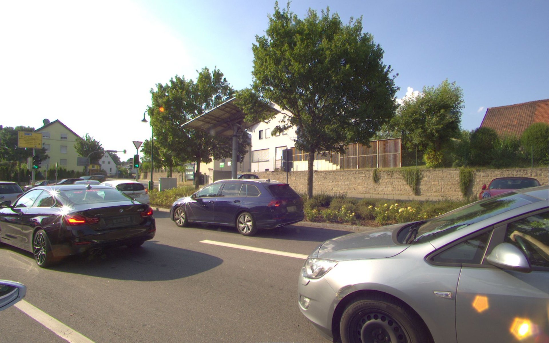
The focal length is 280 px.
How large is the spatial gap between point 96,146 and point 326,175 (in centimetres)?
4825

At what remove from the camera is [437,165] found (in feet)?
69.9

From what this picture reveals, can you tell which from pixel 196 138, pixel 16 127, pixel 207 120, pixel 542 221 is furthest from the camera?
pixel 16 127

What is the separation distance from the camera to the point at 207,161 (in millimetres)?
18560

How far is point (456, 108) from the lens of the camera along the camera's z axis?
828 inches

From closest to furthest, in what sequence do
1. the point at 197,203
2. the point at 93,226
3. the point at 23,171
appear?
the point at 93,226 → the point at 197,203 → the point at 23,171

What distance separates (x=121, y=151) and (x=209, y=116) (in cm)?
4545

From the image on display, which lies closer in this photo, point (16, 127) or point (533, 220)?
point (533, 220)

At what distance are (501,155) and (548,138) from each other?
233 centimetres

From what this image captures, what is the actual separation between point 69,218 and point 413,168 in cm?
2336

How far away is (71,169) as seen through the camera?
6053 centimetres

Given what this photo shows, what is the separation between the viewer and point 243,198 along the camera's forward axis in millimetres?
7579

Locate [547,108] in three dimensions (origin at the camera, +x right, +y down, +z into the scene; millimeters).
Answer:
(31200, -7492, 32120)

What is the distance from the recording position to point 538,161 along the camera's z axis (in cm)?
1724

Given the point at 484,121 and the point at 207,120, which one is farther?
the point at 484,121

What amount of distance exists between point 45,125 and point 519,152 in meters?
75.2

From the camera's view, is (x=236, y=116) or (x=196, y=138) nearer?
(x=236, y=116)

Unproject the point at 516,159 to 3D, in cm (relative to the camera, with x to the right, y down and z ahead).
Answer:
(1558, -104, 1811)

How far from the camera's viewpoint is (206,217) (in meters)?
8.24

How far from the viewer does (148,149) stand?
2912 centimetres

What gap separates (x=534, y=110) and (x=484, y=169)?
76.7 feet

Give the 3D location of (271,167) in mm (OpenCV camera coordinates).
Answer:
(-458, -1228, 40801)

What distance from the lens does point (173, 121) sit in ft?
54.9
